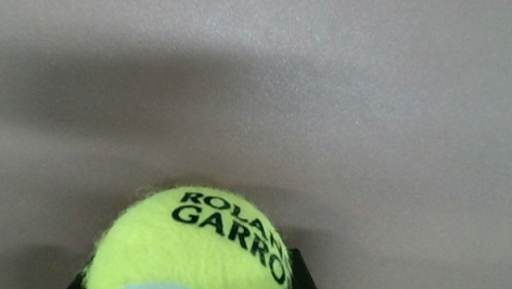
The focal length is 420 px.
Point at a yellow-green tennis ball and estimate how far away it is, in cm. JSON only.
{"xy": [190, 277], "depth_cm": 11.0}
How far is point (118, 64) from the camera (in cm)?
15.3
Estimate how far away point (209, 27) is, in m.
0.153
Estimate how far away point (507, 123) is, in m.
0.162
